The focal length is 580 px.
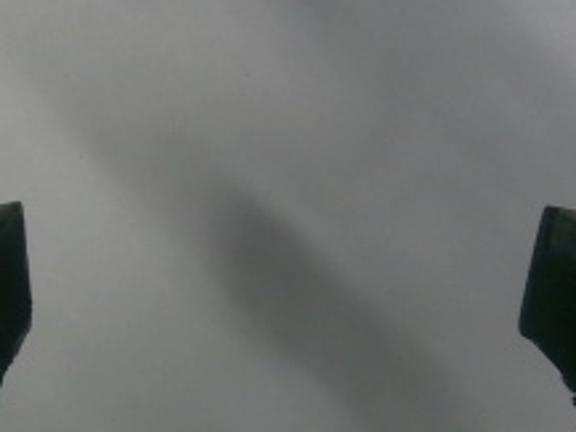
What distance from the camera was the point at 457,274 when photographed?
0.549 feet

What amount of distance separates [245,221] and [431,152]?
0.054m

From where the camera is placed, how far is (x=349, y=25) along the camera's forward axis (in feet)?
0.520

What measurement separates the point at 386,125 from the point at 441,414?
8.3cm

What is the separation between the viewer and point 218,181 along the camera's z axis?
159mm

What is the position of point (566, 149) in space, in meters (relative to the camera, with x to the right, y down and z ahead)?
(0.075, -0.018, 0.167)

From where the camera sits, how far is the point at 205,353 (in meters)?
0.163

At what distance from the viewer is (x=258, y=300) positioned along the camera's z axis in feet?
0.534

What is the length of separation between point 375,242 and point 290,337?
3.6 cm

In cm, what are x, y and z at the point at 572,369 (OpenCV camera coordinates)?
(4.1, 2.2, 9.0)

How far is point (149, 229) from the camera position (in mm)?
158

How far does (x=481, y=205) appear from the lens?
16.6 cm

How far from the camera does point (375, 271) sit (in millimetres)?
165

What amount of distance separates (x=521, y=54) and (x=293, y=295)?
0.090 meters

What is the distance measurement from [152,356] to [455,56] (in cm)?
11.8

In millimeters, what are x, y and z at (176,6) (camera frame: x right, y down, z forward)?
(-31, -57, 154)

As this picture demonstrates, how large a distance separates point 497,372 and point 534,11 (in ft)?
0.327

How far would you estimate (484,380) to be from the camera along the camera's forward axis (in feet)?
0.560
